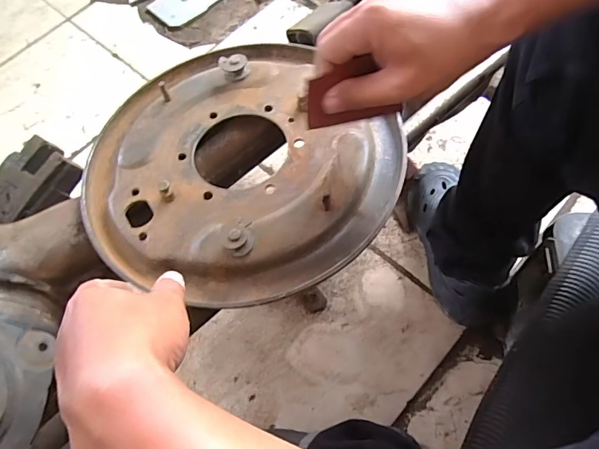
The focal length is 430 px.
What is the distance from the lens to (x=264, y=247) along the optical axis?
0.354m

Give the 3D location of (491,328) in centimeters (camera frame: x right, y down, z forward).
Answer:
(28.6, 15.6, 63.9)

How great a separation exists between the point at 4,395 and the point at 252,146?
0.312 meters

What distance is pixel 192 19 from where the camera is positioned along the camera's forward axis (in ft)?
3.364

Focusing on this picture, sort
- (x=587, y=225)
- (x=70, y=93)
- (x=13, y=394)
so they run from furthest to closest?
(x=70, y=93), (x=587, y=225), (x=13, y=394)

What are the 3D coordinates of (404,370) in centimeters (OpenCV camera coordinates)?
(15.7, 21.8, 64.1)

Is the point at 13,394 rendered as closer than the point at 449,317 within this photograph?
Yes

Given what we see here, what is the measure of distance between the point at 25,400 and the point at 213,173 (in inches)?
10.20

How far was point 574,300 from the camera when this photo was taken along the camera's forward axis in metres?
0.444

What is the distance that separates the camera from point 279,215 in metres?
0.367

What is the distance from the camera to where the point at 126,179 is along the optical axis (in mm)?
404

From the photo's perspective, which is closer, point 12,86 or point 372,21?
point 372,21

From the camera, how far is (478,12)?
27.6 centimetres

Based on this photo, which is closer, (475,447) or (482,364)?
(475,447)

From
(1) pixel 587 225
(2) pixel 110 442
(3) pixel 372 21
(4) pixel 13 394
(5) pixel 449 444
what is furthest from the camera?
(5) pixel 449 444

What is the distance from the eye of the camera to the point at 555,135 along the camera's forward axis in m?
0.366

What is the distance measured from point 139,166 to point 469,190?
15.50 inches

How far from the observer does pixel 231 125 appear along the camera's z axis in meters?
0.450

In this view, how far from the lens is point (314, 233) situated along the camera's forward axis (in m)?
0.359

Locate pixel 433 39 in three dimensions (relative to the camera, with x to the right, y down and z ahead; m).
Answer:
(0.087, -0.120, 0.277)

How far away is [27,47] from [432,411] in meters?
1.154

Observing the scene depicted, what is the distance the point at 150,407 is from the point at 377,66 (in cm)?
25.7

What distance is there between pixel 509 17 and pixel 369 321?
19.54 inches
